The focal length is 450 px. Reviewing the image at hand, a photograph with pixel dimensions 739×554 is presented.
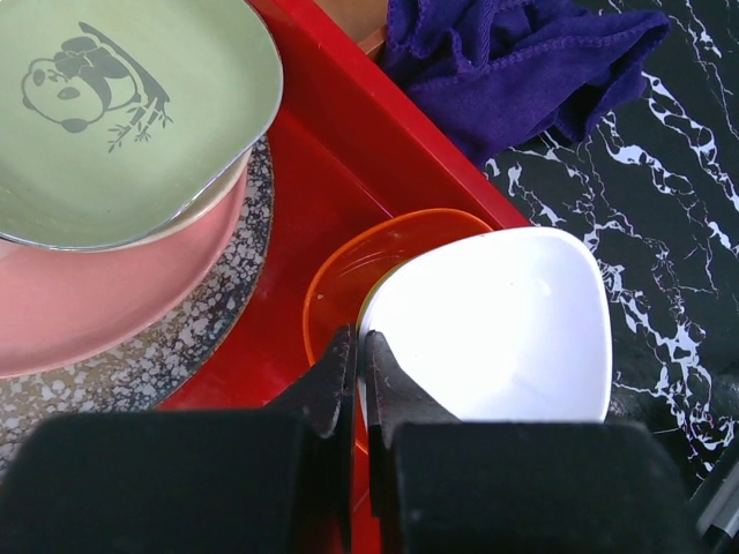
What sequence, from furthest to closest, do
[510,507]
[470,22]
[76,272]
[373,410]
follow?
[470,22], [76,272], [373,410], [510,507]

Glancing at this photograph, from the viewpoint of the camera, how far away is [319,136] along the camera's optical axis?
26.2 centimetres

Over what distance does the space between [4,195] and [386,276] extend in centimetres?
15.7

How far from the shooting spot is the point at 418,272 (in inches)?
5.89

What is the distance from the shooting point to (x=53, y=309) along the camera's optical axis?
0.626ft

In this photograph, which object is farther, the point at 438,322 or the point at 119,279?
the point at 119,279

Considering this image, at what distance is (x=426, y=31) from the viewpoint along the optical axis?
9.32 inches

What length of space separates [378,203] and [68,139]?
161 mm

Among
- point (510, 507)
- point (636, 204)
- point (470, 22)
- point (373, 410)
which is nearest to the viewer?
point (510, 507)

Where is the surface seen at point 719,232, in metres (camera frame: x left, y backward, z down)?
(-0.283, -0.362, -0.040)

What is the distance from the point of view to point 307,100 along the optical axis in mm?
238

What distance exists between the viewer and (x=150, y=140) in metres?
0.210

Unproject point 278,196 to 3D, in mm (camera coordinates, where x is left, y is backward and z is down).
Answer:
(54, -262, -49)

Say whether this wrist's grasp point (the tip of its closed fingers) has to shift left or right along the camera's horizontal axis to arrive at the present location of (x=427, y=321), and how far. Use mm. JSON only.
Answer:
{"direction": "right", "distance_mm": 22}

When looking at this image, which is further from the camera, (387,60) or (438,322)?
(387,60)

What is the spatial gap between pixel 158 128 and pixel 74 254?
69 millimetres

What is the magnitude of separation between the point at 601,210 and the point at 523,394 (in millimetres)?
209

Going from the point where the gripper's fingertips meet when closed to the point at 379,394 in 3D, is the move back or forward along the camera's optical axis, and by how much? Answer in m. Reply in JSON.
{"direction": "back", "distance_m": 0.061}

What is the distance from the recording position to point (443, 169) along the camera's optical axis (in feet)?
0.691

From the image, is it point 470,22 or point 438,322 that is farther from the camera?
point 470,22

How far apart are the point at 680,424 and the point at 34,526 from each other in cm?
42.4

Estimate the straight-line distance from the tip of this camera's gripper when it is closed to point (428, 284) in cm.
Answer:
2.9

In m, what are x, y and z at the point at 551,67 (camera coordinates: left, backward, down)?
(-0.099, -0.245, -0.117)

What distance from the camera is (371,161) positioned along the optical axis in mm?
247

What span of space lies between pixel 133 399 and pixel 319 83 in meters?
0.170

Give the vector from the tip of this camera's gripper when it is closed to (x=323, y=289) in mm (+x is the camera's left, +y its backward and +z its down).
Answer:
(19, -48, -16)

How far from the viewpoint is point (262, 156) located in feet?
0.791
